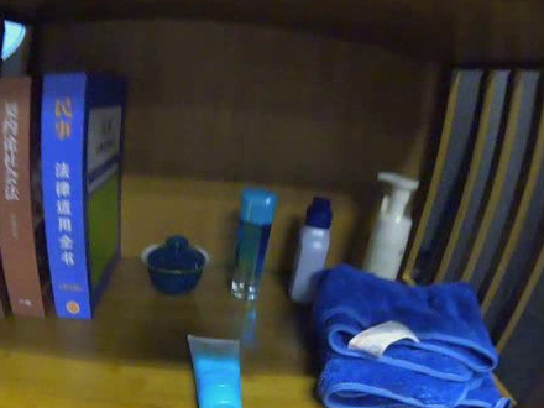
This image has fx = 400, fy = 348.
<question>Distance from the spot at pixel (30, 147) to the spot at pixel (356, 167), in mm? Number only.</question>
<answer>378</answer>
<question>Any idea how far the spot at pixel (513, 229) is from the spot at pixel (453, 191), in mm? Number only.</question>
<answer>146</answer>
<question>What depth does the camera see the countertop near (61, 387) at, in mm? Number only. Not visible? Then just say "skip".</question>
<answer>255</answer>
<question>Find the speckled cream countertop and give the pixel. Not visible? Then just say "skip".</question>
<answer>skip</answer>
